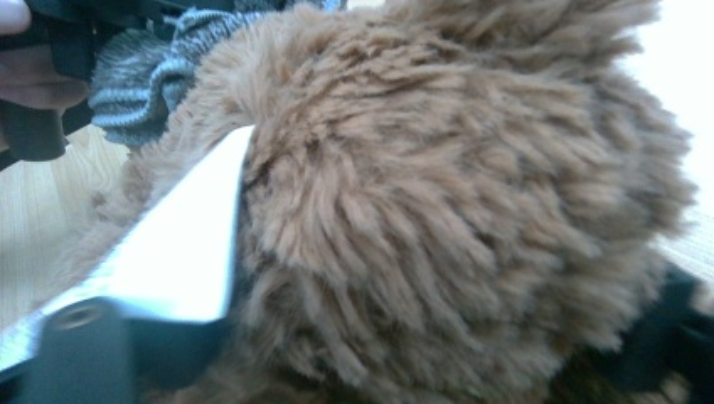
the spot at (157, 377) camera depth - 6.9 centimeters
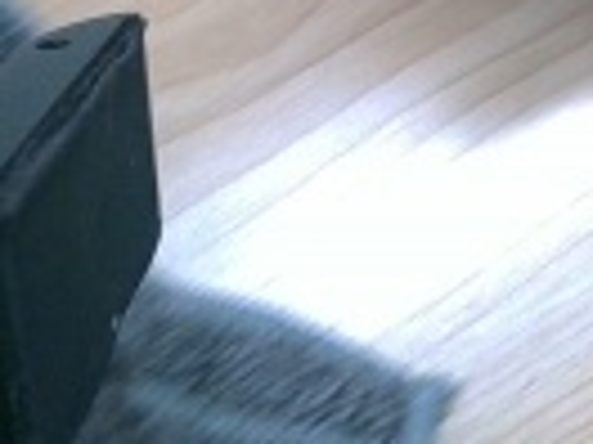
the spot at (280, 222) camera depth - 17.9 centimeters
